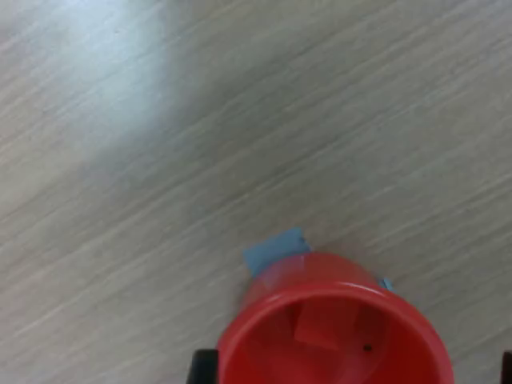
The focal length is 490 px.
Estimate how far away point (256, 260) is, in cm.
25.8
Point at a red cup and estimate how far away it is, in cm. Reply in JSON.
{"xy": [317, 322], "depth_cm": 23.3}
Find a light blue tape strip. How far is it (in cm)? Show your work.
Location: (286, 244)
Edge pixels: (247, 263), (303, 238)
Apparent size = √((303 - 247)² + (263 - 238)²) = 61 px
True size ≈ 3.3 cm
Depth = focal length × true size / apparent size = 490 × 3.3 / 61 = 26.5 cm
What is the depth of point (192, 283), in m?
0.261
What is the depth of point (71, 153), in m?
0.252
